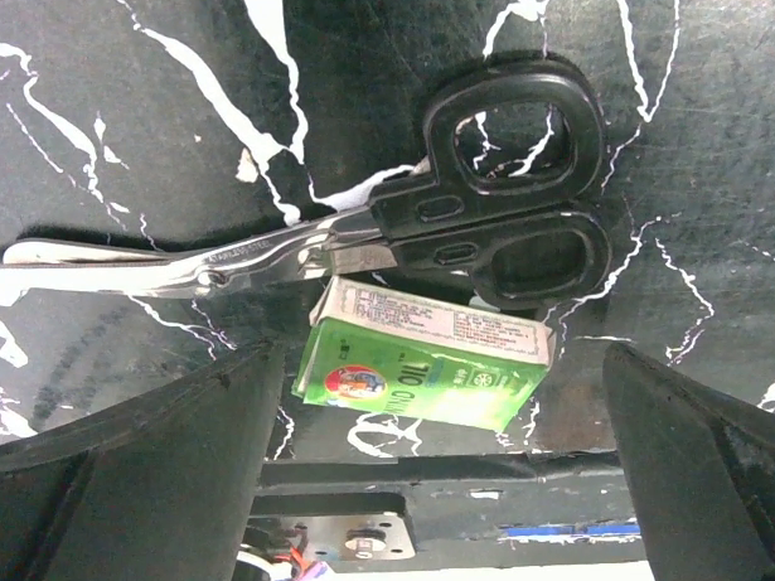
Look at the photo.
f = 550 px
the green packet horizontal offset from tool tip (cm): left: 0.6
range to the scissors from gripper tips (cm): 4.7
